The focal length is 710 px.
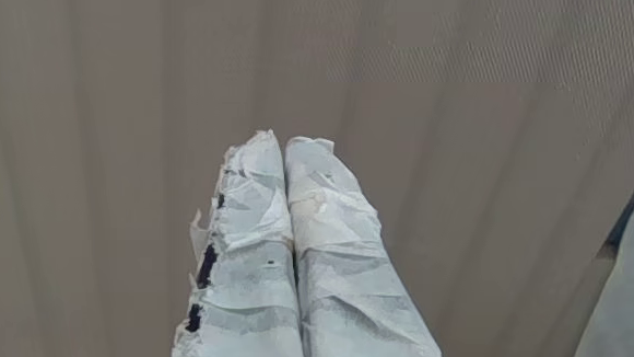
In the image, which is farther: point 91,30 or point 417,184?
point 417,184

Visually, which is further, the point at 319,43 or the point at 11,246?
the point at 11,246

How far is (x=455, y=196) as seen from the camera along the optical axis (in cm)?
41.2

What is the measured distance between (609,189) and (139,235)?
0.876 ft

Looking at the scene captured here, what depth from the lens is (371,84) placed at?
0.359 metres

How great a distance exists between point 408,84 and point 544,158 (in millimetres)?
91

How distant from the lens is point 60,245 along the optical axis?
421 millimetres

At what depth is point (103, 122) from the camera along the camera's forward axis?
0.362 metres

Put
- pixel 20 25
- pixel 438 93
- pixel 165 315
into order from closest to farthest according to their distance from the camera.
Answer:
pixel 20 25, pixel 438 93, pixel 165 315

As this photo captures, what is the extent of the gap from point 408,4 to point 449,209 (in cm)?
13.4

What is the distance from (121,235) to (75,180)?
49 millimetres

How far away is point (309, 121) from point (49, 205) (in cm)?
16.0

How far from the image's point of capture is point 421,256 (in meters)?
0.442

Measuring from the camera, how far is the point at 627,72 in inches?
14.35

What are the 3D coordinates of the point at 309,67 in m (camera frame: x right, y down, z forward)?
(-0.004, -0.054, 0.350)

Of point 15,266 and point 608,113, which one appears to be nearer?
point 608,113

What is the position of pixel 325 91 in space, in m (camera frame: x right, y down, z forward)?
(0.003, -0.043, 0.359)

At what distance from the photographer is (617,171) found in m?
0.407

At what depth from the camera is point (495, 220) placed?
426mm

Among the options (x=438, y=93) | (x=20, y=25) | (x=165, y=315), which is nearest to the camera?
(x=20, y=25)

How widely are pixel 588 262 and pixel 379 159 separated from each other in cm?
15.8

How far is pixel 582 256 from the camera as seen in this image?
1.481 ft

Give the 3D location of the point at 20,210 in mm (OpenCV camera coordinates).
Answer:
(-174, 19, 400)
